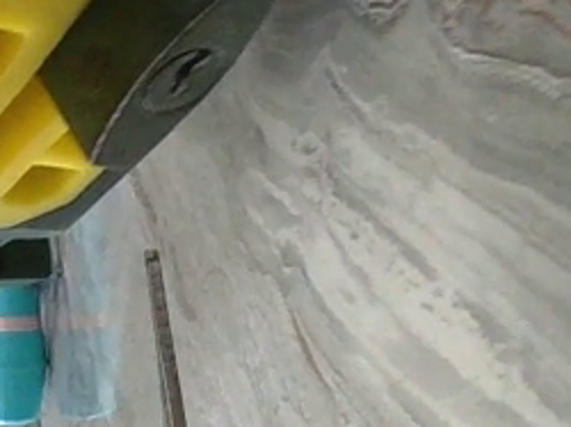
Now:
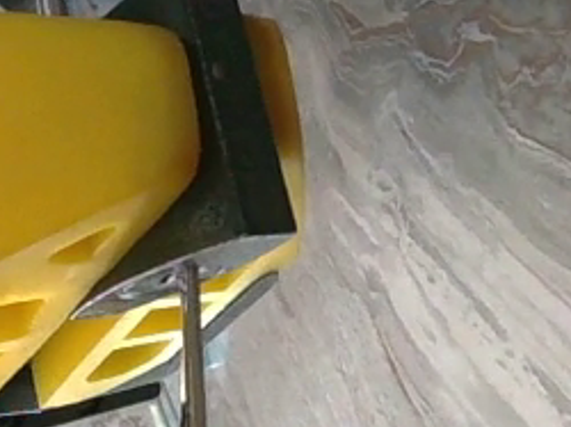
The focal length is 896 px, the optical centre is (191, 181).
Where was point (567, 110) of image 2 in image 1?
[519, 11]
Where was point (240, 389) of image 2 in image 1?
[129, 414]
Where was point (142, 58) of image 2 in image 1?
moved
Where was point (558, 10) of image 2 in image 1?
out of view
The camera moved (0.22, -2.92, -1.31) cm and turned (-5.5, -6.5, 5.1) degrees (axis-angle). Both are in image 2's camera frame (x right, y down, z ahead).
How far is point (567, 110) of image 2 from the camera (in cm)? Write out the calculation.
Match in image 1: (519, 11)
Lens distortion: small
Corrected for the turn = (519, 11) rotated by (5.5, 6.5, -5.1) degrees = (628, -127)
Disparity in y = -127 − 110 = -237 px
Pixels from centre = -127 − 181 = -308 px
Depth = (focal length × move down − pixels from centre × move ahead) / disparity = (896 × (-2.92) − (-308) × (-1.31)) / (-237) = (-2616.32 − 403.48) / (-237) = -3019.8 / (-237) = 12.7 cm
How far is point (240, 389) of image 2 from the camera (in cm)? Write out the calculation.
Match in image 1: (129, 414)
Lens distortion: small
Corrected for the turn = (129, 414) rotated by (5.5, 6.5, -5.1) degrees = (248, 324)
Disparity in y = 324 − 389 = -65 px
Pixels from centre = 324 − 181 = 143 px
Depth = (focal length × move down − pixels from centre × move ahead) / disparity = (896 × (-2.92) − 143 × (-1.31)) / (-65) = (-2616.32 − (-187.33)) / (-65) = -2428.99 / (-65) = 37.4 cm
